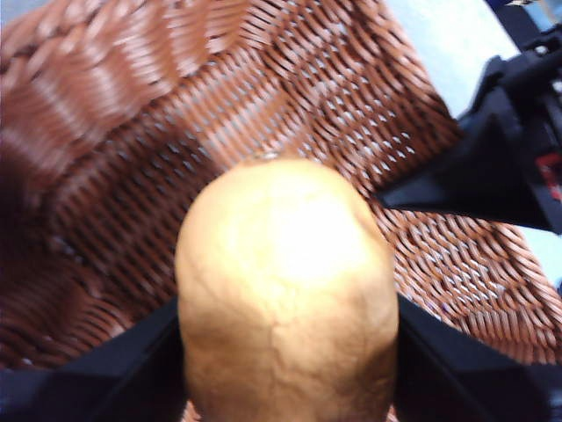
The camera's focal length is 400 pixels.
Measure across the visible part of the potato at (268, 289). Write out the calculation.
Physical size ~ 5.4 cm
Edges: (178, 289), (395, 289)
Size in the image = 395 - 178 = 217 px
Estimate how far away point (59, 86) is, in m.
0.185
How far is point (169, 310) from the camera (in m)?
0.121
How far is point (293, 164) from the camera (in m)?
0.104
